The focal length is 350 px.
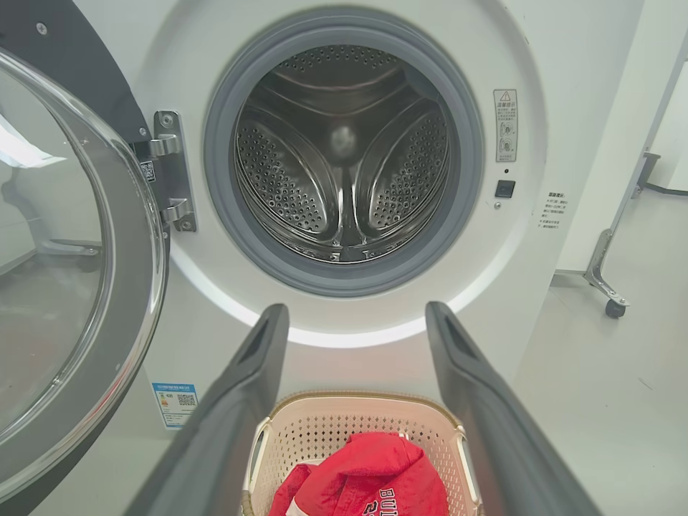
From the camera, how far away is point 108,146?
0.781 ft

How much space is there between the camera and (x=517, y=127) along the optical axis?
38.2 cm

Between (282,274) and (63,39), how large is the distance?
299 millimetres

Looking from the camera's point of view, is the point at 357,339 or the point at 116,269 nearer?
the point at 116,269

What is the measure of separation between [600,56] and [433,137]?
0.587 ft

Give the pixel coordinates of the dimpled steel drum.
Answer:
(340,153)

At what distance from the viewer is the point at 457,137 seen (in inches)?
15.19

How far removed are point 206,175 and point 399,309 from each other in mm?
292

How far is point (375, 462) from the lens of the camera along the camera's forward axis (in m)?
0.418

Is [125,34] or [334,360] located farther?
[334,360]

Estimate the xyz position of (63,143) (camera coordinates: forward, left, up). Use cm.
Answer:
(25.1, 20.0, 8.2)

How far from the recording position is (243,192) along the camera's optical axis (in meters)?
0.432

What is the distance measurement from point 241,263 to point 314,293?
0.337 feet

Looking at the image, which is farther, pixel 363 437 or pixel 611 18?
pixel 363 437

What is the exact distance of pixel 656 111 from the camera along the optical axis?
909mm

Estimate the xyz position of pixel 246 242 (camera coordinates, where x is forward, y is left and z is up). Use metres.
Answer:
(0.437, 0.119, 0.018)

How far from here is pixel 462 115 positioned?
37.2 cm

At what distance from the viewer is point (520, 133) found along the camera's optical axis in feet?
1.260
